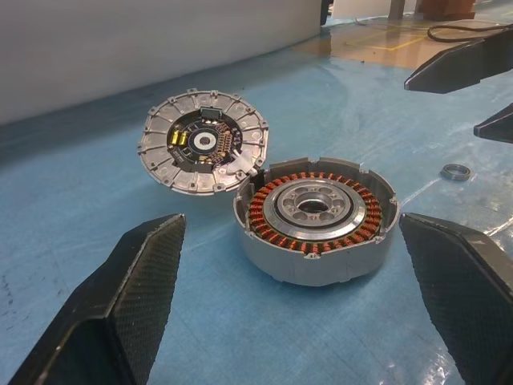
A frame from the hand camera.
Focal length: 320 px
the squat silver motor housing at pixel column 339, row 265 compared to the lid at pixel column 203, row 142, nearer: squat silver motor housing
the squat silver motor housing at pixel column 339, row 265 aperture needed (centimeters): 9.0
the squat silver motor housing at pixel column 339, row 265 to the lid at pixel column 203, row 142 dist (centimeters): 12.6
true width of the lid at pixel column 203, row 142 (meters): 0.087
